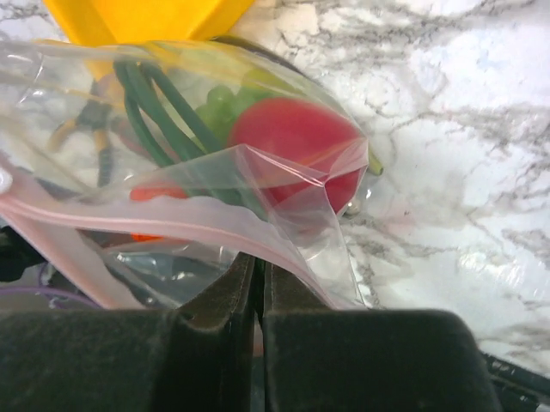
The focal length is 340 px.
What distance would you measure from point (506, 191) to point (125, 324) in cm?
33.2

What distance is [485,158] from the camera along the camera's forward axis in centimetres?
28.9

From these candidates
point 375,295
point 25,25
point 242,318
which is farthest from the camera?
point 25,25

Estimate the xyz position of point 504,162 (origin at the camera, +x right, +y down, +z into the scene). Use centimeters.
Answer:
(19.4, -3.9, 28.5)

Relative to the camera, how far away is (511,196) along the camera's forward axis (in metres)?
0.287

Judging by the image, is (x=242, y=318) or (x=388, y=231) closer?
(x=242, y=318)

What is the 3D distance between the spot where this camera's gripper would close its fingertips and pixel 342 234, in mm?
207

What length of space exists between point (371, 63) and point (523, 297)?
0.821 ft

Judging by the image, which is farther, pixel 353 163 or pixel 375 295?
pixel 375 295

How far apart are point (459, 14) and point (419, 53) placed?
0.041 m

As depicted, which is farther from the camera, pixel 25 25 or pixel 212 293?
pixel 25 25

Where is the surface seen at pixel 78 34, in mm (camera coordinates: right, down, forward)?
(-221, -192, 370)

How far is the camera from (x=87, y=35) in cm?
37.8

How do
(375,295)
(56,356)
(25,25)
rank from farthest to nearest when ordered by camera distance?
(25,25) > (375,295) > (56,356)

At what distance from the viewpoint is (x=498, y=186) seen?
0.289 metres

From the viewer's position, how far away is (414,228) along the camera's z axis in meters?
0.320

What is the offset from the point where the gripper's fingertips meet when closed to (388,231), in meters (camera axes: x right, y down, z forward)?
(0.115, 0.003, 0.180)

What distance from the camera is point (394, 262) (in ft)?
1.089

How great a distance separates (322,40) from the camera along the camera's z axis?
12.70 inches

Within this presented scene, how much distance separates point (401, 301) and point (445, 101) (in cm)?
19.3

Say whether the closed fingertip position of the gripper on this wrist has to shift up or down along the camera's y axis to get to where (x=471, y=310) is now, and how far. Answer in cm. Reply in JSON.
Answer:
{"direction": "down", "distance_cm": 7.6}

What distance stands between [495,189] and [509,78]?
3.61 inches

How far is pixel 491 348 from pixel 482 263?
83mm

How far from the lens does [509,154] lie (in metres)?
0.282

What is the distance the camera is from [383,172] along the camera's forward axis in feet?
1.056

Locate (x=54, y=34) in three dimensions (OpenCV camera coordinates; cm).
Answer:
(-29.7, -23.1, 44.5)

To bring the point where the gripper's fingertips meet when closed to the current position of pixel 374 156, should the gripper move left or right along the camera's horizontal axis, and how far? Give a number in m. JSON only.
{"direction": "right", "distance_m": 0.099}
